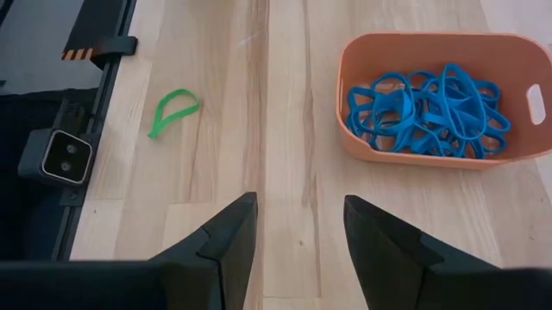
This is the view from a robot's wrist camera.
- Camera view: the orange basket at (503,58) left or right of the gripper? Tell me briefly.
- Right.
- Range to the orange basket? A rough figure will do. Answer in a sentence.
- It's roughly 23 cm from the lens.
- up or down, end-effector frame, gripper line to the orange basket, how far
A rough figure will do. Tell me briefly.
- Looks like 5 cm up.
